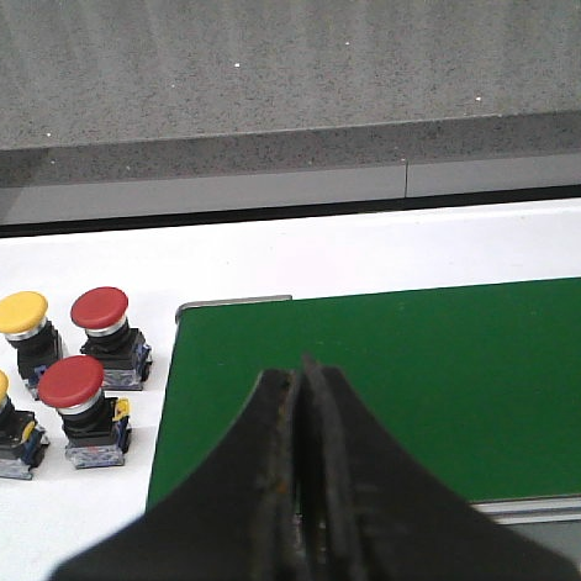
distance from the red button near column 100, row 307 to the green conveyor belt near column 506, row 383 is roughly 0.260m
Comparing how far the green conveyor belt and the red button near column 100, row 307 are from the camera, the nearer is the green conveyor belt.
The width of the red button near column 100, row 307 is 0.037m.
